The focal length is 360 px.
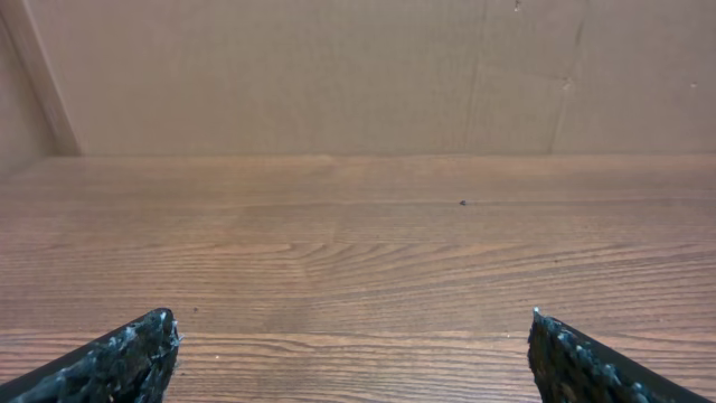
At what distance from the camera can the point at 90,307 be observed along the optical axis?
1.084ft

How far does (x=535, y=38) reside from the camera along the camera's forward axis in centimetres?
53.6

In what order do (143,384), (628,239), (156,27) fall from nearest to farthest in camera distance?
(143,384), (628,239), (156,27)

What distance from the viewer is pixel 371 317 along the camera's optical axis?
1.036 ft

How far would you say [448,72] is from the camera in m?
0.561

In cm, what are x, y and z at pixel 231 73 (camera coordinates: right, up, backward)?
(-20.2, 20.3, -57.0)

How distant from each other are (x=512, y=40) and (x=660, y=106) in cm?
27.3

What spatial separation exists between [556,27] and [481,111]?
154mm

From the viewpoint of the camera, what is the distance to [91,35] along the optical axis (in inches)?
21.56

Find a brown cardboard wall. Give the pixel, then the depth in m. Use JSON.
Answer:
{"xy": [337, 67], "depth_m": 0.562}

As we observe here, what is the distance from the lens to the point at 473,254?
0.387 meters

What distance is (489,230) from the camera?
0.426 meters

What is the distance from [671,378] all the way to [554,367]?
26.8 cm

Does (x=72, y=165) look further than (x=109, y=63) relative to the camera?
Yes

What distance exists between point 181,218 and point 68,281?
0.434ft

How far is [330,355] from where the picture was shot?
28.3 centimetres

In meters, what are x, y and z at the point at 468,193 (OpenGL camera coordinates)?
(0.150, 0.012, -0.501)
